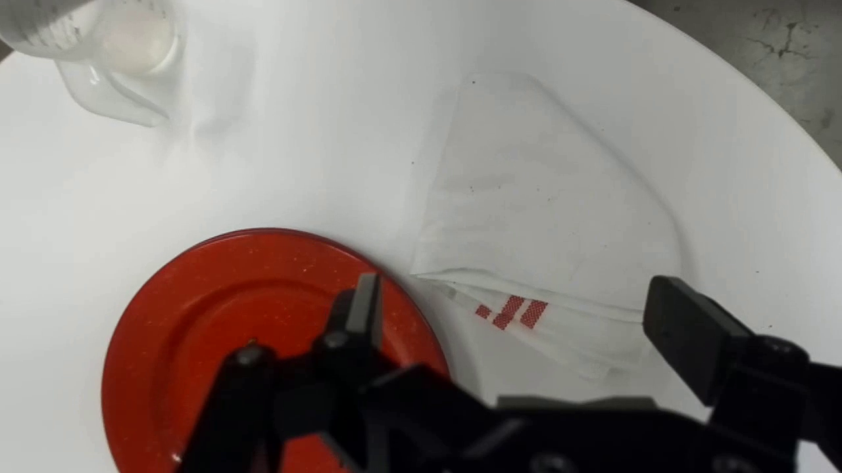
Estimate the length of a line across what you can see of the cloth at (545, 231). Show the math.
Physical span ≈ 15.3 cm
Opposite edges: (491, 321), (602, 141)
Apparent span = √((602 - 491)² + (321 - 141)²) = 211 px
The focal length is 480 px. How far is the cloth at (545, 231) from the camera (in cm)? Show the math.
Distance from the camera = focal length · physical span / apparent span = 480 · 15.3 / 211 = 34.8 cm
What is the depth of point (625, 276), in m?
0.349
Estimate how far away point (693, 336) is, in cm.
13.5
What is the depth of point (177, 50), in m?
0.367
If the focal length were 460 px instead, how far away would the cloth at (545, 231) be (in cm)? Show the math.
Distance from the camera = focal length · physical span / apparent span = 460 · 15.3 / 211 = 33.4 cm
